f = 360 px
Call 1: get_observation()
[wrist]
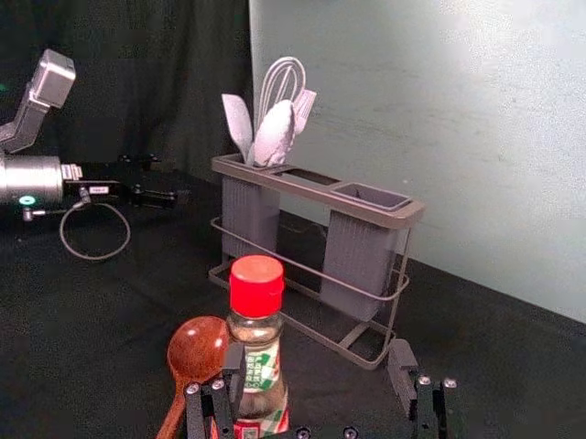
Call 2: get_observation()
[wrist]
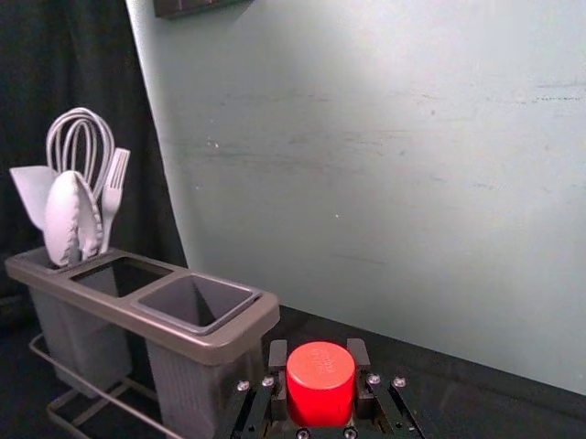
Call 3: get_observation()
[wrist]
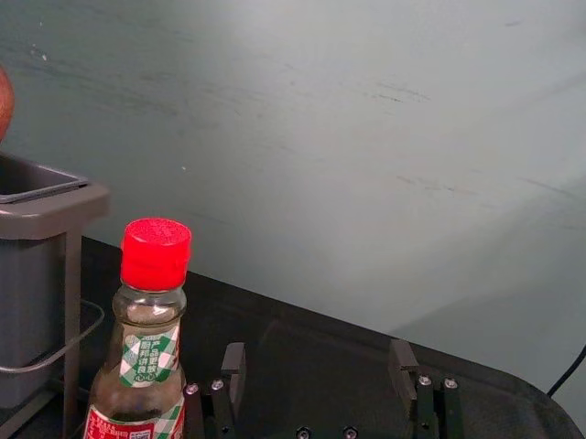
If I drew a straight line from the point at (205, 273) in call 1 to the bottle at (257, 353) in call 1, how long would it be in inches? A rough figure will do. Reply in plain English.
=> Straight-line distance, the point at (205, 273) in call 1 to the bottle at (257, 353) in call 1: 12 inches.
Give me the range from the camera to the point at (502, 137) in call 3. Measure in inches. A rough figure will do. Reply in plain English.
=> Seen from the camera, the point at (502, 137) in call 3 lies at a depth of 25 inches.
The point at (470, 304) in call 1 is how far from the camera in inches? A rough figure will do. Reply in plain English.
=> The distance between the lens and the point at (470, 304) in call 1 is 19 inches.
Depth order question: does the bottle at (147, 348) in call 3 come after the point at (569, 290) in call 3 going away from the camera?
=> Nope
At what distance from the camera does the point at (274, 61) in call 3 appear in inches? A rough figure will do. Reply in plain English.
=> The point at (274, 61) in call 3 is at a depth of 26 inches.
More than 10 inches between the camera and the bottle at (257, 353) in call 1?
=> Nope
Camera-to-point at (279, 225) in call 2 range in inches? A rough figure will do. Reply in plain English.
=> Looking through the camera, the point at (279, 225) in call 2 is about 35 inches away.
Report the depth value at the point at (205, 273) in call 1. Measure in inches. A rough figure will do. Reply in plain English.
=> Measured from the camera, the point at (205, 273) in call 1 is 19 inches away.
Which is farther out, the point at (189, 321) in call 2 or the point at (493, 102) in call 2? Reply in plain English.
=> Of the point at (189, 321) in call 2 and the point at (493, 102) in call 2, the one with the larger depth is the point at (493, 102) in call 2.
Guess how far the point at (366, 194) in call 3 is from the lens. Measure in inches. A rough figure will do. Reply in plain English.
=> The distance between the lens and the point at (366, 194) in call 3 is 28 inches.
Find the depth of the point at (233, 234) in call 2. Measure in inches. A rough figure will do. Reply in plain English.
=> The range from the camera to the point at (233, 234) in call 2 is 38 inches.
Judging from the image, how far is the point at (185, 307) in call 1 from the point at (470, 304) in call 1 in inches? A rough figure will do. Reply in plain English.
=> A string stretched from the point at (185, 307) in call 1 to the point at (470, 304) in call 1 would measure 15 inches.
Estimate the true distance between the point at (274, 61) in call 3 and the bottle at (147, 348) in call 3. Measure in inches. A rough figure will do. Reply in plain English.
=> The actual distance between the point at (274, 61) in call 3 and the bottle at (147, 348) in call 3 is close to 24 inches.
